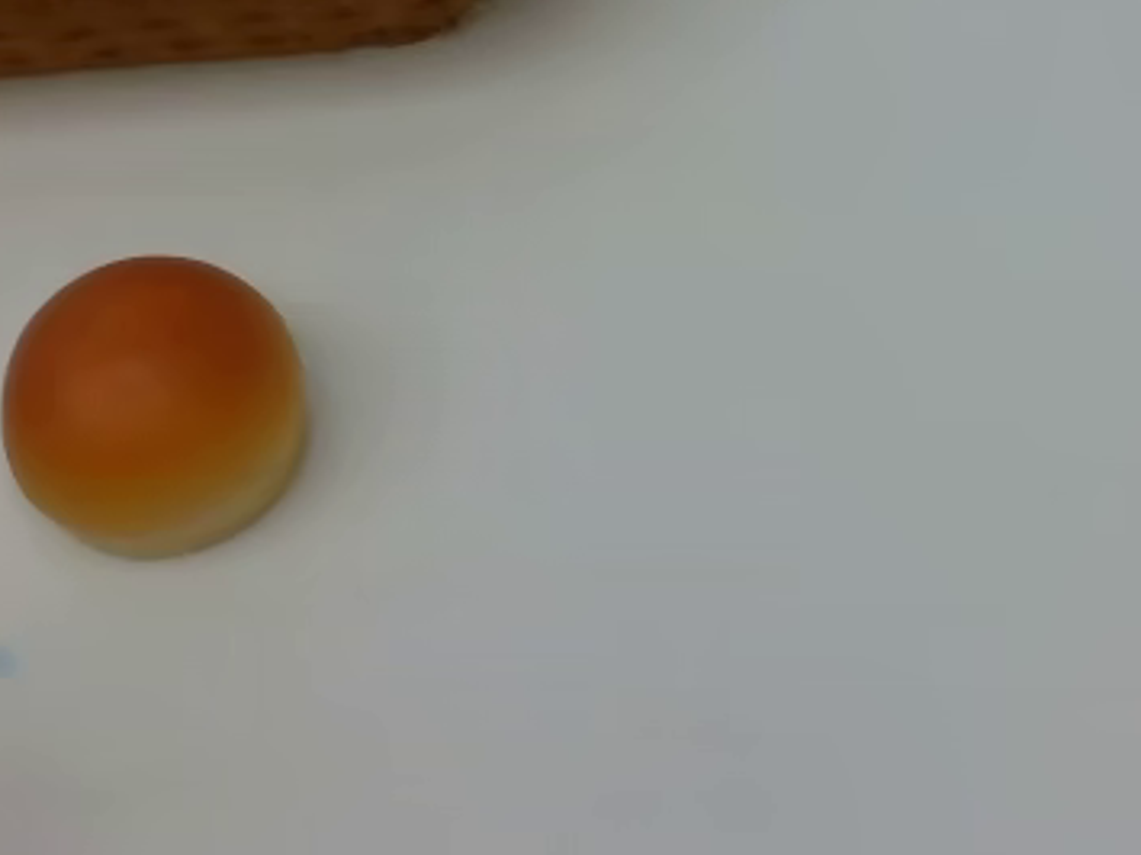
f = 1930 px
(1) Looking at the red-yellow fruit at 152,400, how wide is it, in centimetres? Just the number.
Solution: 6.4
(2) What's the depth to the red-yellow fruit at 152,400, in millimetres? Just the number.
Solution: 405
